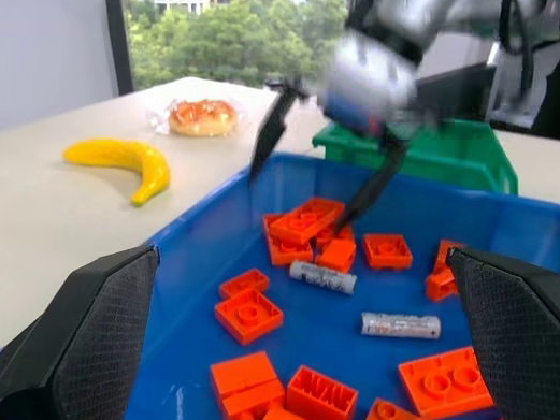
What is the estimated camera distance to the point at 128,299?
7.9cm

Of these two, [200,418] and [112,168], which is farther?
[112,168]

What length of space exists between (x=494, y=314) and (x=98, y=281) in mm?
73

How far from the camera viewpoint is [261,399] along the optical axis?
0.659 ft

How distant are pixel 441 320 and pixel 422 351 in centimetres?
3.3

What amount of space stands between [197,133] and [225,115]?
0.05m

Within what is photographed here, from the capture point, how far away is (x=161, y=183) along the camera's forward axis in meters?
0.42

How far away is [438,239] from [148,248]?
0.918 feet

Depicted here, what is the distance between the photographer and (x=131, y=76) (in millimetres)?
919

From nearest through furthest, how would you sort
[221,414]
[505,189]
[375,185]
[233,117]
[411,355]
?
[221,414]
[411,355]
[375,185]
[505,189]
[233,117]

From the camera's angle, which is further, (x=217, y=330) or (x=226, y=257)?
(x=226, y=257)

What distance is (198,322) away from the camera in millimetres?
262

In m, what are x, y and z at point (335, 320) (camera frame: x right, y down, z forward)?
(0.036, 0.072, 0.268)

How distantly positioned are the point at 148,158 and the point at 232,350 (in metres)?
0.27

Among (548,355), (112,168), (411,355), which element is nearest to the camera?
(548,355)

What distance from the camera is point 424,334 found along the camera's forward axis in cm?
24.9

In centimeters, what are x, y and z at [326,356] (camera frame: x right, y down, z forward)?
(2.7, 8.6, 24.2)

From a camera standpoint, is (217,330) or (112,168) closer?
(217,330)

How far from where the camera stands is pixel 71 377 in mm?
58

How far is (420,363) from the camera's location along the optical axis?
22.1cm

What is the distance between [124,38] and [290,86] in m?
0.72

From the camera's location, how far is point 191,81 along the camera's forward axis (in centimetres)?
88.3

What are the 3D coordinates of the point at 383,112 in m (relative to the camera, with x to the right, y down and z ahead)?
(0.063, -0.060, 0.262)
